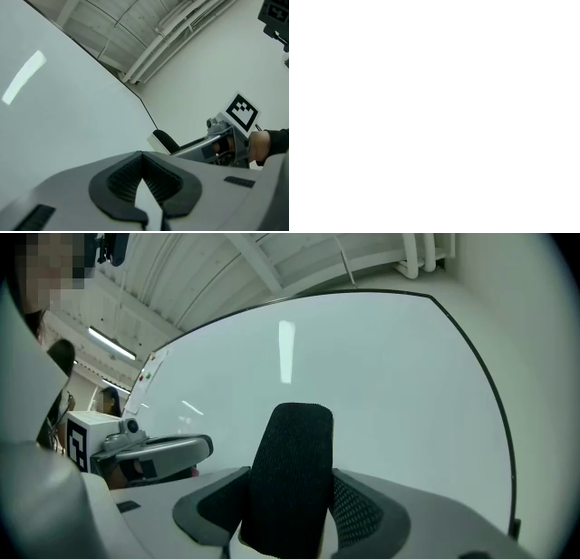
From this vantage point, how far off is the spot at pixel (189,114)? 1.325 meters
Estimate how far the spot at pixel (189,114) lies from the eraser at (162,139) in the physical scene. 1.317 meters
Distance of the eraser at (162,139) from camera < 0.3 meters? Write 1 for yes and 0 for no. 1
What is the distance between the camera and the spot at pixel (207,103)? 1.169 meters
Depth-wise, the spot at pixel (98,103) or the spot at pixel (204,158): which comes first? The spot at pixel (204,158)
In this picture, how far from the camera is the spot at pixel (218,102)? 1.085 meters
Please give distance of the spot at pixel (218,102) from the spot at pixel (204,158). 1.359 meters
